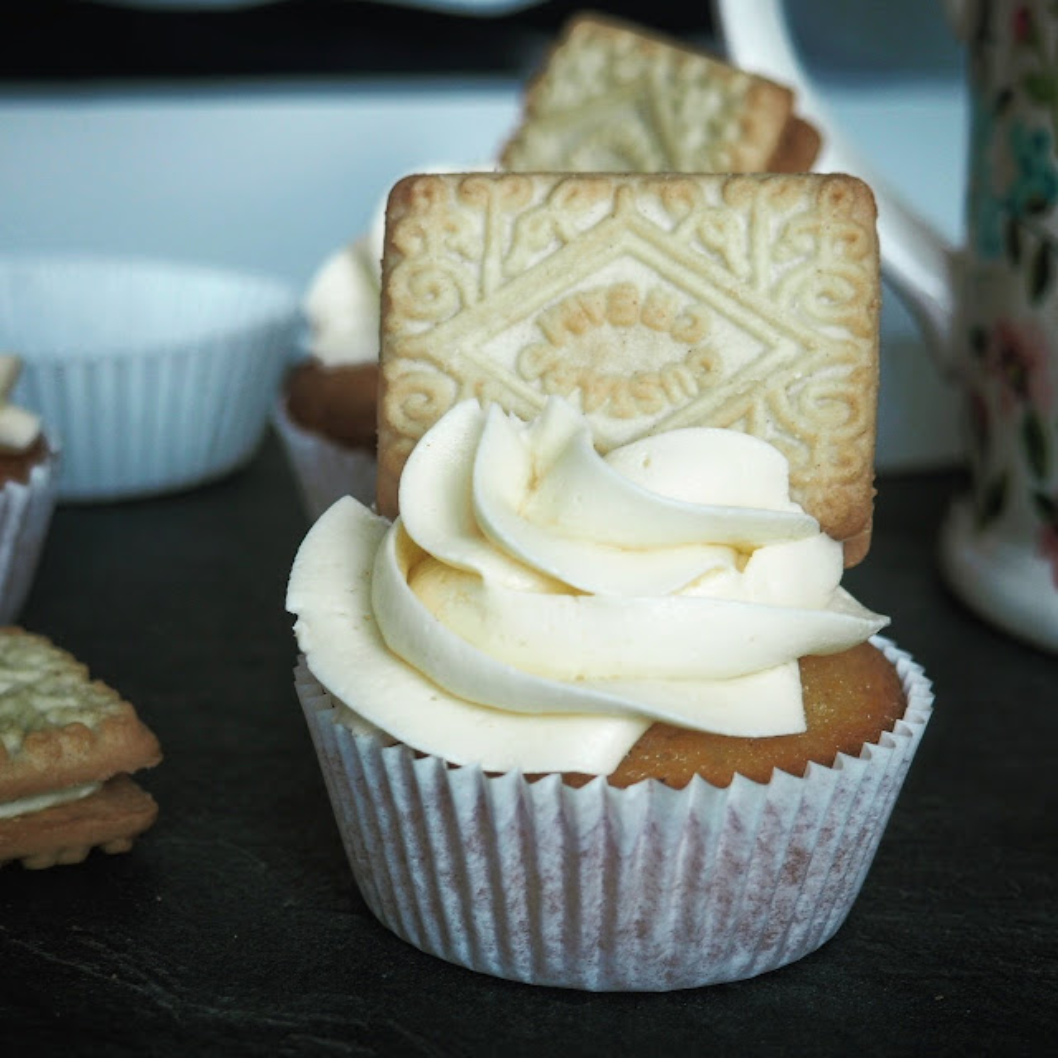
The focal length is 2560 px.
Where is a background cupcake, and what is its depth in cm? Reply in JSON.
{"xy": [339, 372], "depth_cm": 40.0}
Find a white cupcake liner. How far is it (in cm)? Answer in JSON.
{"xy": [609, 858], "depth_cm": 26.5}
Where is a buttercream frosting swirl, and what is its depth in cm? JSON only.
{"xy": [571, 592], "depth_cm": 26.8}
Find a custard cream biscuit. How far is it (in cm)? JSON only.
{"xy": [640, 313], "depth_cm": 27.9}
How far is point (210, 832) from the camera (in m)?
0.303
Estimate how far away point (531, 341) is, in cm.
27.9
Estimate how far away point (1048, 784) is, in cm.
32.2
